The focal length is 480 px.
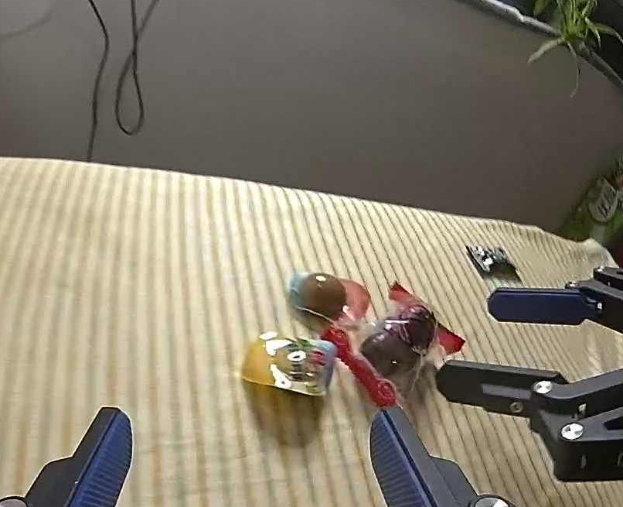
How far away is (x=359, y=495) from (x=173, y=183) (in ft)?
0.744

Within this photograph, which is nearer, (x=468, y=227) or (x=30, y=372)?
(x=30, y=372)

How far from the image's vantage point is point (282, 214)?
1.076 ft

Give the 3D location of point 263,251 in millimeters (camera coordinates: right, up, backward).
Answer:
(-30, 1, -292)

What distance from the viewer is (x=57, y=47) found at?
50.3 cm

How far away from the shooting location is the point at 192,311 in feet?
0.778

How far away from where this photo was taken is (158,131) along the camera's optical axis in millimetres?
615

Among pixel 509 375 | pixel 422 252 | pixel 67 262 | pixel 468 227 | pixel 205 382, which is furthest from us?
pixel 468 227

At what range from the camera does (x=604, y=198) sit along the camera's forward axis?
88.0 cm

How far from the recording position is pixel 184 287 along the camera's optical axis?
24.6 centimetres

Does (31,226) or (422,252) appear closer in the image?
(31,226)

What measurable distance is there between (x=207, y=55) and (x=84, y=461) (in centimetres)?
57.0

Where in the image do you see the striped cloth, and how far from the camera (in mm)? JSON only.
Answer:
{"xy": [137, 242], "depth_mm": 258}

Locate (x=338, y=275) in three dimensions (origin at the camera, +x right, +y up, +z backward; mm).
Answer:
(17, -14, -302)

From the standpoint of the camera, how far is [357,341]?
24.4 cm

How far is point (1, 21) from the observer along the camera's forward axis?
452 mm

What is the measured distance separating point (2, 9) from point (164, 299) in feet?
1.616

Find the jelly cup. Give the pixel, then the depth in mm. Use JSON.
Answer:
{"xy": [291, 365], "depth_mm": 215}

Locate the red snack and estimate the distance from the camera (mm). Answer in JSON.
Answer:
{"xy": [403, 339], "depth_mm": 238}

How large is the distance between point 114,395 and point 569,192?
987 millimetres
